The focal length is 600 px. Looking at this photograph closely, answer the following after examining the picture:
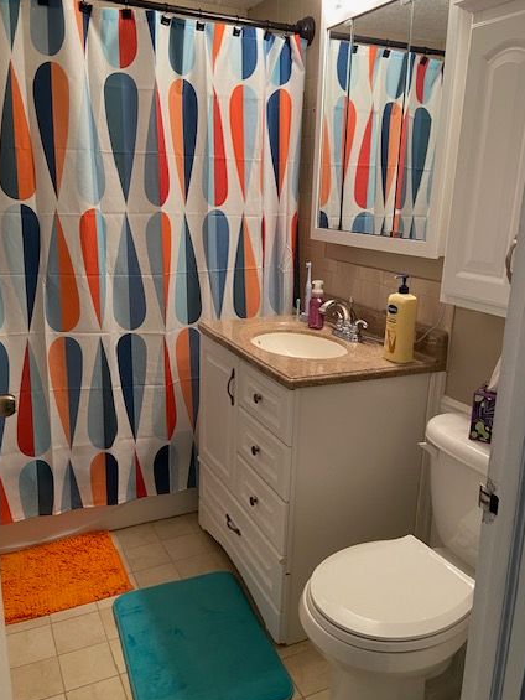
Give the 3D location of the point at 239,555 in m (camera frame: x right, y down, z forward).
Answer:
(-0.08, 0.73, 2.15)

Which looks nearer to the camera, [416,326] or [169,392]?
[416,326]

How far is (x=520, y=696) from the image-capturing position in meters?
0.85

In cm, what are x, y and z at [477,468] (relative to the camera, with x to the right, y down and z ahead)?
(53, 29, 149)

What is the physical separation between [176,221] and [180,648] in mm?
1507

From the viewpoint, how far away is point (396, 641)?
4.29ft

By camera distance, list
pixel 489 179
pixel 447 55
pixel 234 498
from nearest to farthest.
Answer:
pixel 489 179 → pixel 447 55 → pixel 234 498

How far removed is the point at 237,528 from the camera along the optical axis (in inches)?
84.9

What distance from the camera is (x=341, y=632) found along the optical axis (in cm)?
134

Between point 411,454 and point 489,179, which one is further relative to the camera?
point 411,454

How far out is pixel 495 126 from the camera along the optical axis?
1424 millimetres

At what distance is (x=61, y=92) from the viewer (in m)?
2.06

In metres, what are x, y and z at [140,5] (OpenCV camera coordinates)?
(-0.43, -1.21, 2.11)

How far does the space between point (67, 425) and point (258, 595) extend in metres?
0.98

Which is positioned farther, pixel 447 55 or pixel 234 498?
pixel 234 498

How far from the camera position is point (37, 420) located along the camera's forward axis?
2319 mm

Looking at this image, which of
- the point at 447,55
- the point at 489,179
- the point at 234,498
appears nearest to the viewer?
the point at 489,179

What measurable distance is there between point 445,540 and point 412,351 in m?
0.58

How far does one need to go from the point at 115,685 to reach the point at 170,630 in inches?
9.9

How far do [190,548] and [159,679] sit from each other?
670 millimetres

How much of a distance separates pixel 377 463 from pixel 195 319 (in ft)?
3.22

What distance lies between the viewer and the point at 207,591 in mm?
2170

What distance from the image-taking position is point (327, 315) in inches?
94.0
